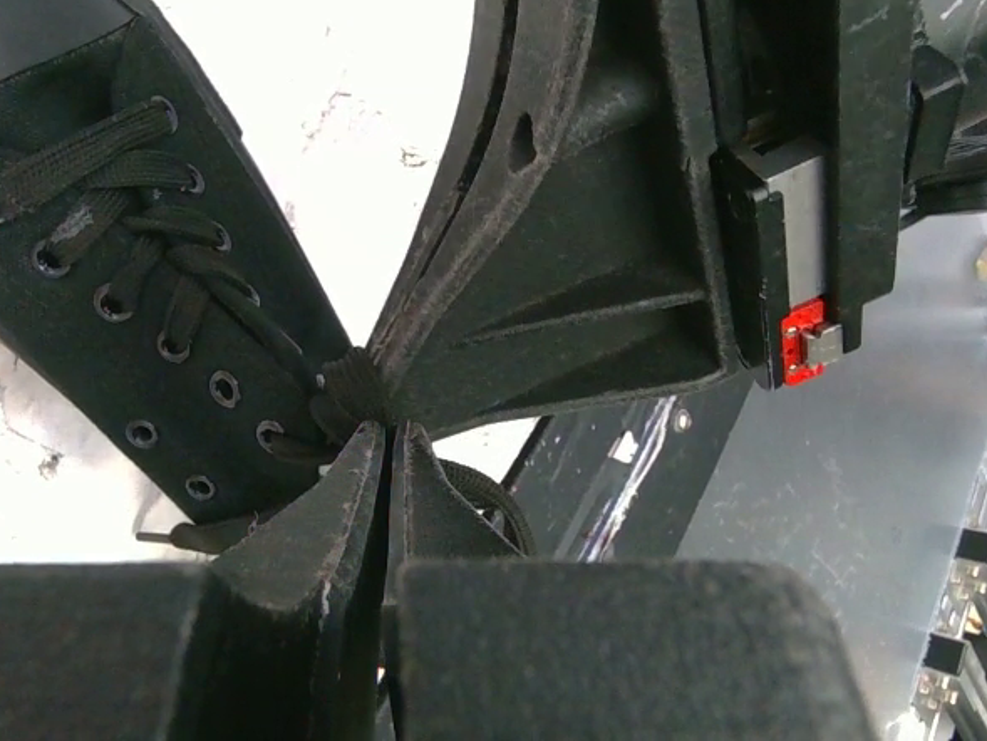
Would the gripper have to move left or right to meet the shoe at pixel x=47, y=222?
Left for the shoe at pixel x=47, y=222.
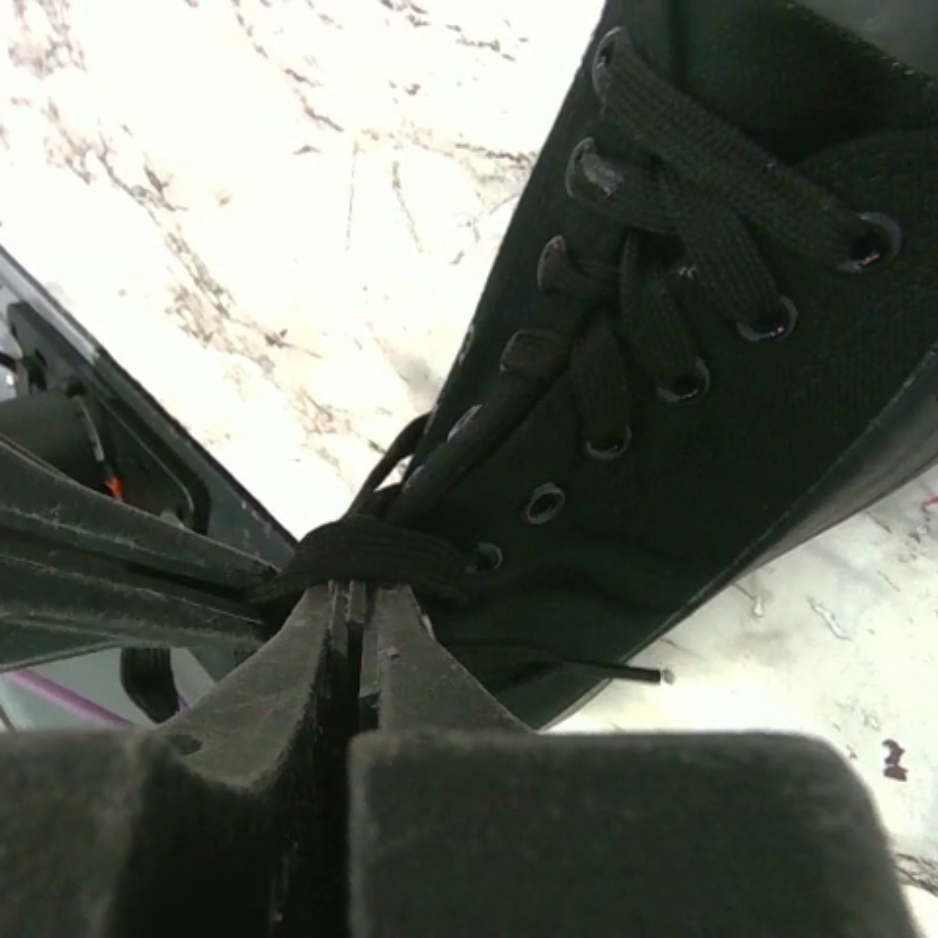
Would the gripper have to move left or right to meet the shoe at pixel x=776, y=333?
Right for the shoe at pixel x=776, y=333.
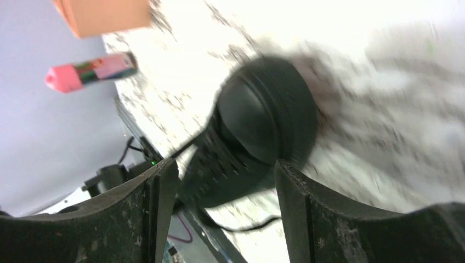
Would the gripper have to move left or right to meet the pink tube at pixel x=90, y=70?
Left for the pink tube at pixel x=90, y=70.
